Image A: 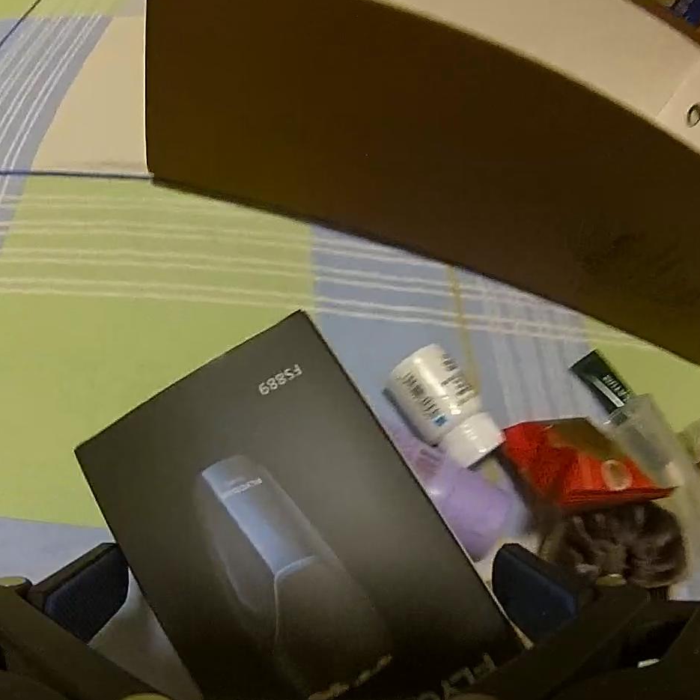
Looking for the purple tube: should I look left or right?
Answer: Right.
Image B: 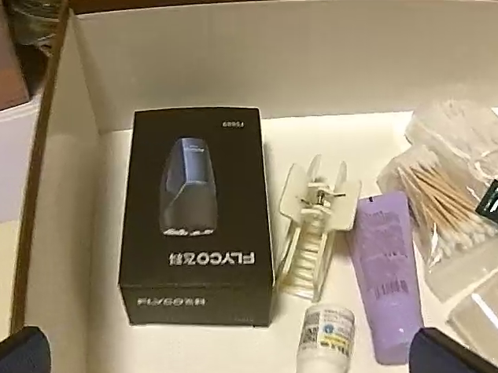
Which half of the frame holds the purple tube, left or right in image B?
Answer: Right.
